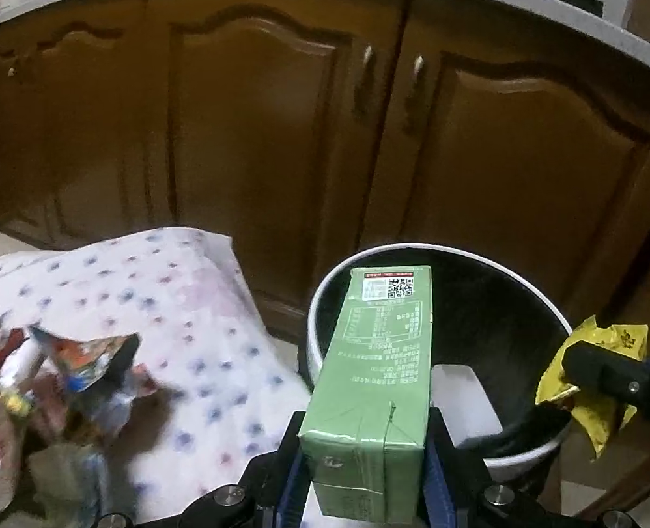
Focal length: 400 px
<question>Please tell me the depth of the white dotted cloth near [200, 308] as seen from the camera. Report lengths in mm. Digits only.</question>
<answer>279</answer>
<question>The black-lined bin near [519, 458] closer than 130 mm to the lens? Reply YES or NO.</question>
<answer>NO</answer>
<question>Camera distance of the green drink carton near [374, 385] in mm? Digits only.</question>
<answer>107</answer>
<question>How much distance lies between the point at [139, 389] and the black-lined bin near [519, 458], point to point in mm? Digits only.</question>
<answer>204</answer>
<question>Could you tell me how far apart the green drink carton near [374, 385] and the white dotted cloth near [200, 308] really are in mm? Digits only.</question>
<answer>201</answer>
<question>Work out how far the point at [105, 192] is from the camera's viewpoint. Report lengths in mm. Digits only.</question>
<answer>835</answer>
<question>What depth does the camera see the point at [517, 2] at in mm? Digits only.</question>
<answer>384</answer>
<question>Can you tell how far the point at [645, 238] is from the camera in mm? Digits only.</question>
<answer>488</answer>
